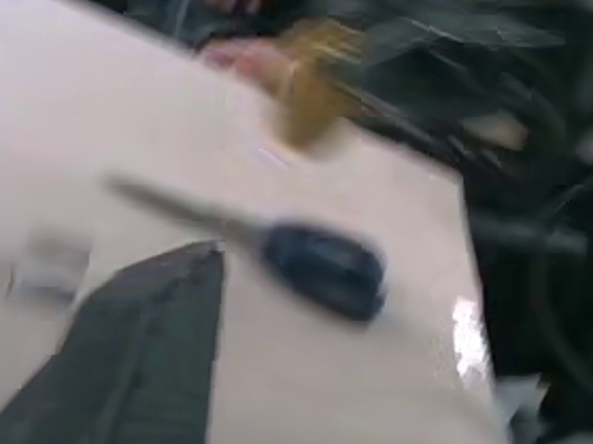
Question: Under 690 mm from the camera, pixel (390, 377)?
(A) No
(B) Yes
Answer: (B) Yes

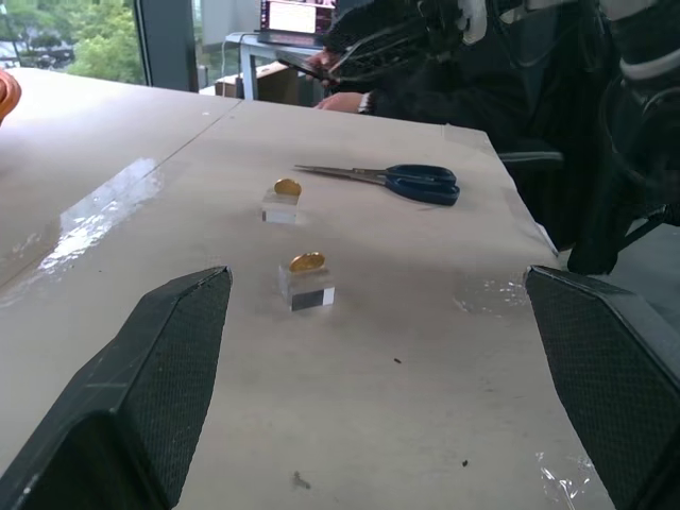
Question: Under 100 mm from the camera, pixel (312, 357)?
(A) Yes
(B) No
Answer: (B) No

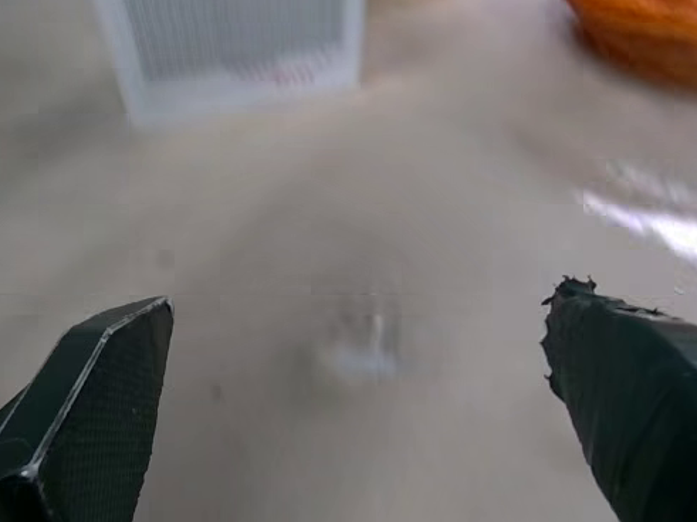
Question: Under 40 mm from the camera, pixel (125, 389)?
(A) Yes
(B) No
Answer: (B) No

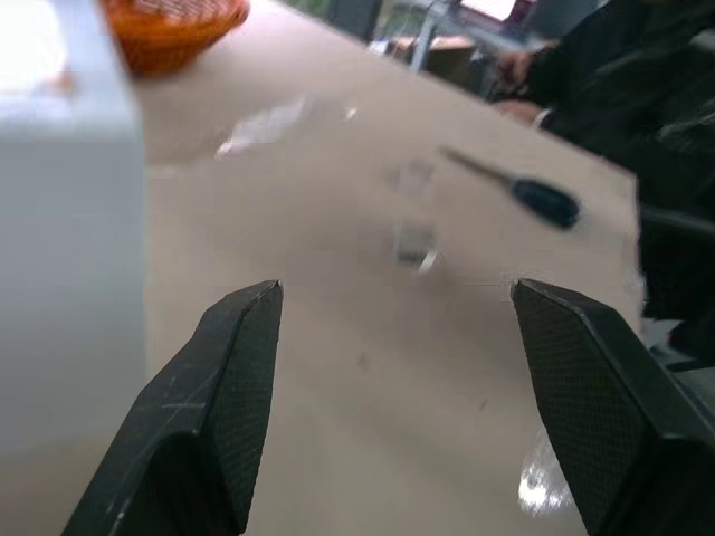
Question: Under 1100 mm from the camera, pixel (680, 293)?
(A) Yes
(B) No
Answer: (A) Yes

